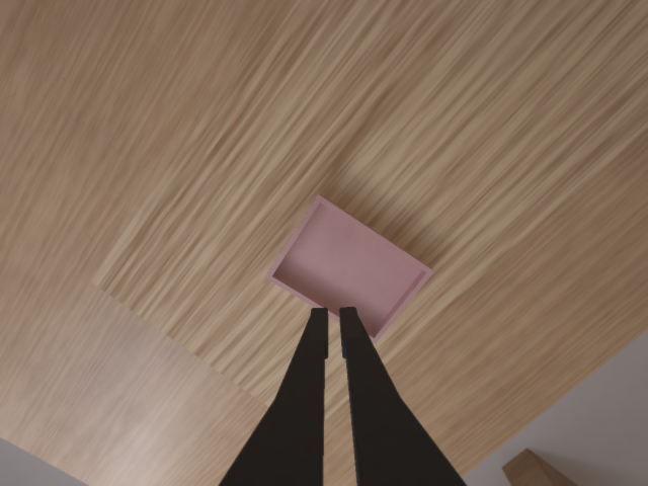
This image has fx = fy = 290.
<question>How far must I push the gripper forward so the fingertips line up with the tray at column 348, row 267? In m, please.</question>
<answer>0.072 m.</answer>
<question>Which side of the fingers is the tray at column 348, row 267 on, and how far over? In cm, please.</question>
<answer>1.2 cm to the right.</answer>
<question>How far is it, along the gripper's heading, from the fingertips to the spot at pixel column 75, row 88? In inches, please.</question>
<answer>2.9 in.</answer>
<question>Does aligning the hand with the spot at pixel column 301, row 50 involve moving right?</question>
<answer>No.</answer>
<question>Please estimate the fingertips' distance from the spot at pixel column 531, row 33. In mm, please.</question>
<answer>206 mm.</answer>
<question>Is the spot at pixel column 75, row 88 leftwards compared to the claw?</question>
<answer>Yes.</answer>
